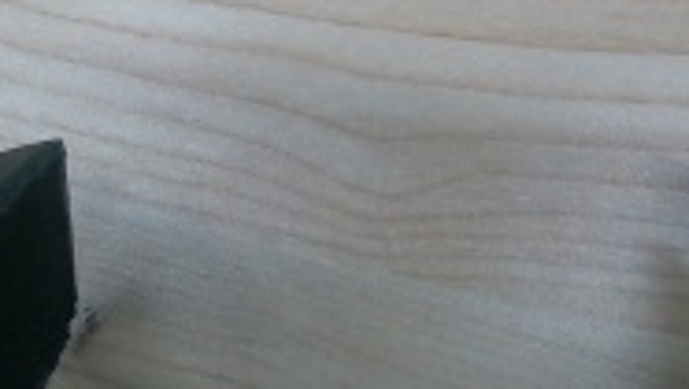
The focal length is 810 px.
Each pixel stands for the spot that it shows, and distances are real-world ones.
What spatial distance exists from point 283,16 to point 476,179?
40 millimetres

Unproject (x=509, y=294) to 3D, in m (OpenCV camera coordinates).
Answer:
(0.021, 0.013, 0.105)

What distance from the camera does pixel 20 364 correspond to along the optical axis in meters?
0.078

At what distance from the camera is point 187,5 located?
0.411 feet

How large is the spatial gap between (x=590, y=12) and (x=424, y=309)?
0.054 m

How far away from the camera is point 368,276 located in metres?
0.106

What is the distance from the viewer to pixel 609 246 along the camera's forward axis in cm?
10.7

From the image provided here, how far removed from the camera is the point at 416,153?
11.4cm

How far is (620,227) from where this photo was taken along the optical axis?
0.108 metres

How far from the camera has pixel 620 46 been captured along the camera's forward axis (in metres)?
0.121

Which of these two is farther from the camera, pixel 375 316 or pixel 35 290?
pixel 375 316

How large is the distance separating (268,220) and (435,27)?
40mm

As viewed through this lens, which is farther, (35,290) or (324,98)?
(324,98)

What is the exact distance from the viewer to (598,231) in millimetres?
108

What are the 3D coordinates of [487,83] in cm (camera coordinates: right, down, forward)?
(2.1, -1.6, 11.8)

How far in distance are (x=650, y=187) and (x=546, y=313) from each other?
0.024 m

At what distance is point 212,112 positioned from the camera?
11.7cm

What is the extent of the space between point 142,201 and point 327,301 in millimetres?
29

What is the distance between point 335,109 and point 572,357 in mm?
46

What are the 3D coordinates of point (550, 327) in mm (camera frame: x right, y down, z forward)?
(26, 17, 103)
